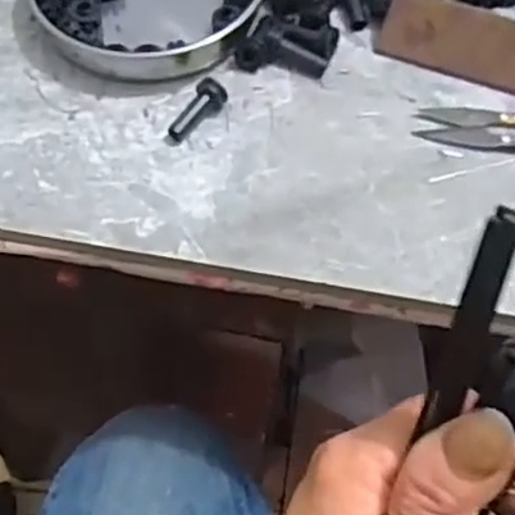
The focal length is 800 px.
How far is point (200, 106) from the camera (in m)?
0.431
